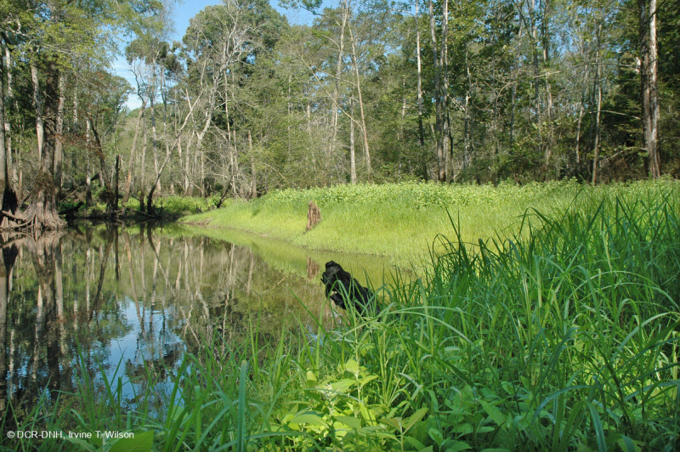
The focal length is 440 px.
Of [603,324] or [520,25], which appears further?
[520,25]

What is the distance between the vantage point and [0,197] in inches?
578

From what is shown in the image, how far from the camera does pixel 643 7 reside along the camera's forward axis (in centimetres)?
1215

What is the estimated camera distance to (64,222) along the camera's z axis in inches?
710

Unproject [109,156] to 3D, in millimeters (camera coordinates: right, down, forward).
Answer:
(-21387, -6420, 40719)

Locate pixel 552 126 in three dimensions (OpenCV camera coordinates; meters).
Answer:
(9.72, -4.56, 20.06)

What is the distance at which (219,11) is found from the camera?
93.5ft

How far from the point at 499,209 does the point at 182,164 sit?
110ft

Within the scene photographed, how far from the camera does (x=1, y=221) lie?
15586mm

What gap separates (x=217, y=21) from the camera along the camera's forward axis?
97.7 feet

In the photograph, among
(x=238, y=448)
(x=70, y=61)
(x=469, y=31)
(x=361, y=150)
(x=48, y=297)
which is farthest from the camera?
(x=361, y=150)

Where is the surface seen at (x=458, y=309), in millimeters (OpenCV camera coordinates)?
(543, 384, 2014)

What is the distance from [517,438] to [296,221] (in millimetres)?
13608

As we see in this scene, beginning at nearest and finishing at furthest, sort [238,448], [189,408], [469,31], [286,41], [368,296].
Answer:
[238,448]
[189,408]
[368,296]
[469,31]
[286,41]

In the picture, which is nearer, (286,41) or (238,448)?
(238,448)

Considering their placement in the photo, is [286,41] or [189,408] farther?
[286,41]

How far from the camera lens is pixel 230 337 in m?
3.86

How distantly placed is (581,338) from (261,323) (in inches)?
126

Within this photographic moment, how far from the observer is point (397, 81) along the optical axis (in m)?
33.8

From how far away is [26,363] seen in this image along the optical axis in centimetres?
356

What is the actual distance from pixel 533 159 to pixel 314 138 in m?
12.1

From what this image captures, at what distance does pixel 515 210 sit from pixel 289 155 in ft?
60.3

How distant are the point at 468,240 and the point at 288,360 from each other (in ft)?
19.5
